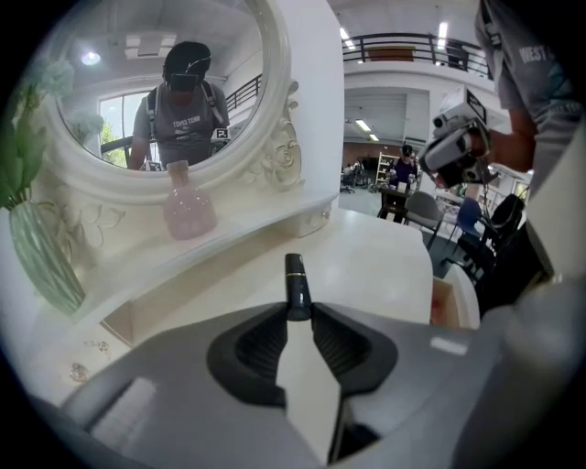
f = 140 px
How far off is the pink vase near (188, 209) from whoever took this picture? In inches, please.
Maybe 6.5 in.
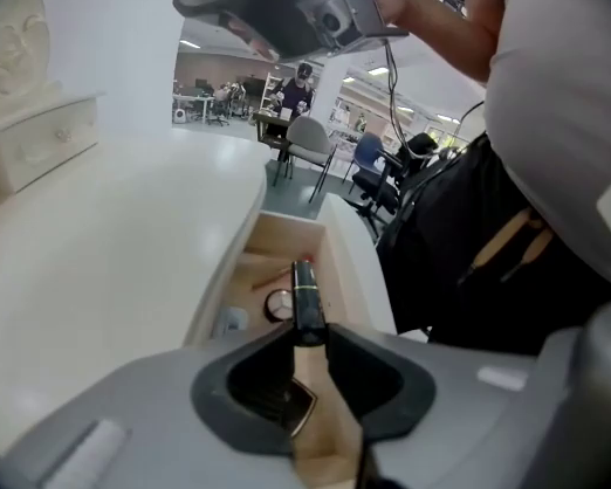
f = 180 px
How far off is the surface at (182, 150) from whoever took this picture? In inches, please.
Maybe 8.7 in.
